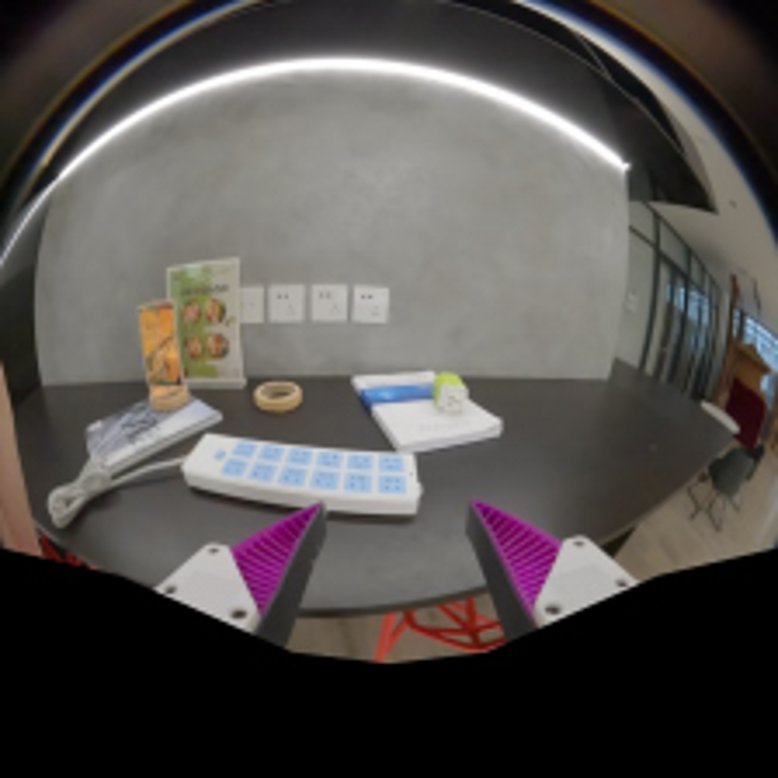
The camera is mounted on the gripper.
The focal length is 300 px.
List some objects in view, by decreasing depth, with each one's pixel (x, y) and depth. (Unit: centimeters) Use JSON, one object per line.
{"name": "white wall socket", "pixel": [369, 303], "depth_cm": 73.7}
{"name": "white wall socket", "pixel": [328, 303], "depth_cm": 71.7}
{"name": "white wall socket", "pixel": [286, 303], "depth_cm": 69.7}
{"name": "white wall socket", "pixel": [251, 300], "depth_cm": 67.6}
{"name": "tape roll", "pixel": [276, 397], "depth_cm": 65.3}
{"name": "green and white cube", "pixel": [449, 394], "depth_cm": 58.8}
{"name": "white paper stack", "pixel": [418, 425], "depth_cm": 54.5}
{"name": "white power strip", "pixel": [345, 481], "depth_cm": 37.4}

